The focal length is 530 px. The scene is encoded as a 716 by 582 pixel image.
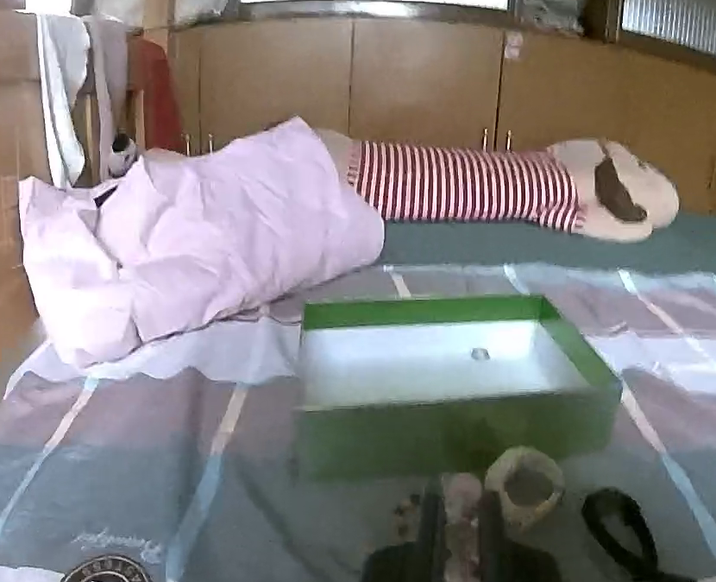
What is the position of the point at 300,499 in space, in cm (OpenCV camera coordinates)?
(-4.9, 16.1, 39.4)

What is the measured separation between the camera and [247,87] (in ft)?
4.117

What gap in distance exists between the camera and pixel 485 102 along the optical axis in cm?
129.4

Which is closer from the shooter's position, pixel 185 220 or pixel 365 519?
pixel 365 519

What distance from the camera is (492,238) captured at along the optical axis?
3.372 feet

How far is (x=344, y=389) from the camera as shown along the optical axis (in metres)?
0.538

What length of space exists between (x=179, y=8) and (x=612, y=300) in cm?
118.0

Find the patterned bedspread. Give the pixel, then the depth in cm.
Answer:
(113, 506), 38.2 cm

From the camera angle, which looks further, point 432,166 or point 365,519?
point 432,166

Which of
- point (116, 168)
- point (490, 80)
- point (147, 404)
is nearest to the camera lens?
point (147, 404)

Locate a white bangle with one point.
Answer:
(527, 484)

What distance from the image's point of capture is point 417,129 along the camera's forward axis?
1316mm

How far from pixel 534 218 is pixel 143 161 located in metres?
0.813

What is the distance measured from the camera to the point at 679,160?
1.353 meters

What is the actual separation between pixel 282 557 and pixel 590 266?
75.9 centimetres

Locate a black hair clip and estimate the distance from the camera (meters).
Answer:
(622, 523), 0.342 meters

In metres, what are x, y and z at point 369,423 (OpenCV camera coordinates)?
(0.008, 0.099, 0.393)

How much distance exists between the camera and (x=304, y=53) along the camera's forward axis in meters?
1.232

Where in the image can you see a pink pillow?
(182,256)

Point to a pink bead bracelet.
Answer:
(460, 558)

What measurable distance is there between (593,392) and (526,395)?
0.060 meters

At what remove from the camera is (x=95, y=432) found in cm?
47.5

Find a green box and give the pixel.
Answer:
(449, 385)
